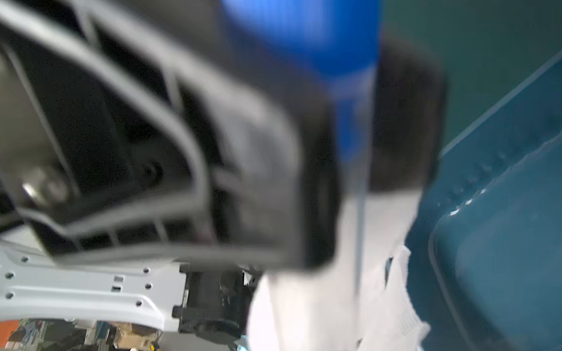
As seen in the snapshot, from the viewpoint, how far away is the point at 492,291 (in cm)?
24.9

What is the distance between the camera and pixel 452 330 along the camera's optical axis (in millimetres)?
253

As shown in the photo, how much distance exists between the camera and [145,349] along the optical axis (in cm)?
75.9

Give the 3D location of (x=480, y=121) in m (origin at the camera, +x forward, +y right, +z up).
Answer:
(0.249, 0.157, 0.039)

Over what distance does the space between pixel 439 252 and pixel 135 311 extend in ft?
1.002

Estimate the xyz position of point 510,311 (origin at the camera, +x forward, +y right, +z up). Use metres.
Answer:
(0.233, 0.182, -0.100)

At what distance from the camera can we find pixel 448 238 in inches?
11.65

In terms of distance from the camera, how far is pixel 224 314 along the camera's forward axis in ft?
1.176

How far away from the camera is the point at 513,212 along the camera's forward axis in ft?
0.854

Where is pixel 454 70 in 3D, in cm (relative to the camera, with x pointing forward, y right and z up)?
(38.1, 20.4, 11.4)

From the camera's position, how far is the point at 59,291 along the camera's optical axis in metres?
0.318

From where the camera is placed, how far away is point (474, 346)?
24.2cm

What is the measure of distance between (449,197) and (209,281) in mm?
263

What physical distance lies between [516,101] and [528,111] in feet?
0.051

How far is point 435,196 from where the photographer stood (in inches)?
11.35

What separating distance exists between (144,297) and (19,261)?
0.109m
